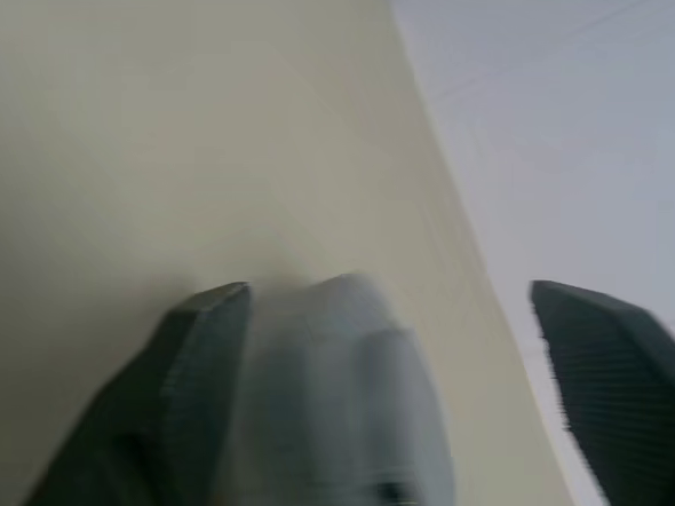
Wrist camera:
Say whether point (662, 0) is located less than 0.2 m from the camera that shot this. No
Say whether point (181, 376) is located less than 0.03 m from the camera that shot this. No
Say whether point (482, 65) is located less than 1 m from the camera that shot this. Yes
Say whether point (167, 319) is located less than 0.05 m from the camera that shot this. No
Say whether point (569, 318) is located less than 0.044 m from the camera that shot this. No
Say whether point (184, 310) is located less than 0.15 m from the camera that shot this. Yes
